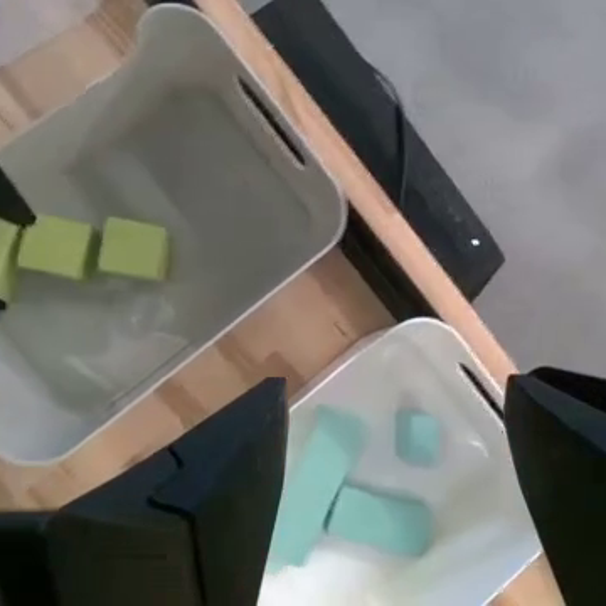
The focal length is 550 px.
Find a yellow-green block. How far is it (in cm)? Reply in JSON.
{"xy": [56, 244], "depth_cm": 29.2}
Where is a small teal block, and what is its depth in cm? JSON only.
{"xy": [418, 428], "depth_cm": 35.2}
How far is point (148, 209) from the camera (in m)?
0.327
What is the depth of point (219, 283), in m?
0.333
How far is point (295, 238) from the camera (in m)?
0.340
